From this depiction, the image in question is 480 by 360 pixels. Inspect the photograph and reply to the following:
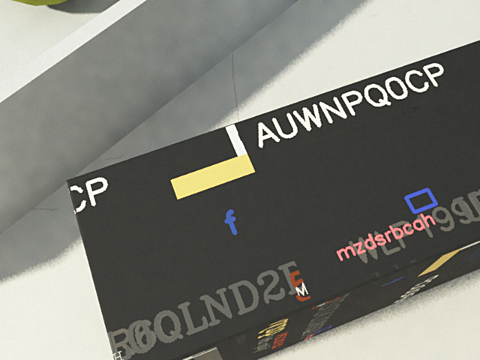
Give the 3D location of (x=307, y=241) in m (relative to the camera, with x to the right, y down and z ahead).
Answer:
(0.020, 0.018, 0.151)

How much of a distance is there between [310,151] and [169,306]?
65 mm

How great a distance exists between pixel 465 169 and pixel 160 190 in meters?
0.10

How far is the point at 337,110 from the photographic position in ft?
0.56

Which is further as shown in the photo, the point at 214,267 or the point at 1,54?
the point at 1,54

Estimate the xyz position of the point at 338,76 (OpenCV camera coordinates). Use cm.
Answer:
(5.5, -5.8, 28.8)

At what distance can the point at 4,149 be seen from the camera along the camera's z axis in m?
0.21

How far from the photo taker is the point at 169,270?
0.15 metres

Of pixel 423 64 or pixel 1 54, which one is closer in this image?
pixel 423 64

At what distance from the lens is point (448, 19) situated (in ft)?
0.99

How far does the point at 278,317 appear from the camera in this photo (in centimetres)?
14.3

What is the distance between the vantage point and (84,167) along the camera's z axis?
0.871 feet

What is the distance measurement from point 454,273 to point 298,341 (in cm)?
7.2

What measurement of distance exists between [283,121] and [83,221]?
7.0 centimetres

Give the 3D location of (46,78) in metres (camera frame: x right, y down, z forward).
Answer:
(-0.077, -0.040, 0.204)

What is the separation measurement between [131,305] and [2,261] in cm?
13.2

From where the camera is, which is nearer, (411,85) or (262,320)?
(262,320)

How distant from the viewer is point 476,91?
0.17m

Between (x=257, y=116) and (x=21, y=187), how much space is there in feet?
0.43

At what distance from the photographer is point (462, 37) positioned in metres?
0.30

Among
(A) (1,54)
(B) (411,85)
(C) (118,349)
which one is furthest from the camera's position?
(A) (1,54)

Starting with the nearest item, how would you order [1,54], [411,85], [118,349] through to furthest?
1. [118,349]
2. [411,85]
3. [1,54]

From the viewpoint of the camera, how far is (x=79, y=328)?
23.2 cm
